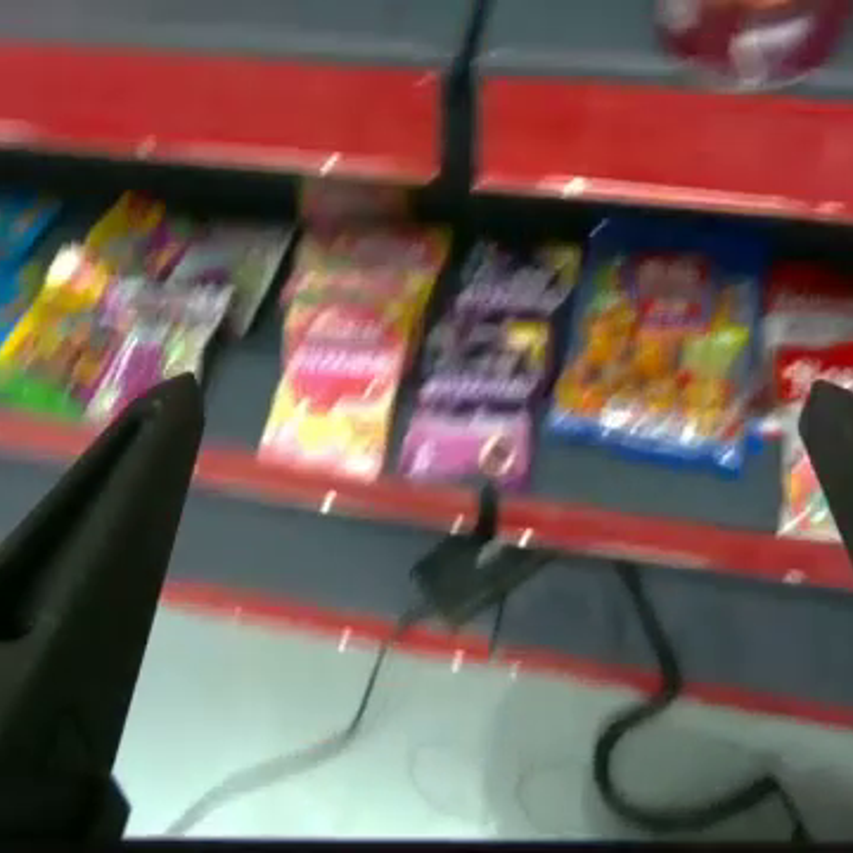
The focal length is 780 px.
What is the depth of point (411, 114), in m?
0.305
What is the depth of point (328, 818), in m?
1.043
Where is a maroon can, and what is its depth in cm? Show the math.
Pixel: (752, 43)
Edges: (664, 45), (835, 45)
Apparent span = 835 - 664 = 171 px
Real span ≈ 5.7 cm
Depth = focal length * real span / apparent span = 780 * 5.7 / 171 = 26.0 cm
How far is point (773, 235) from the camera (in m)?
0.725
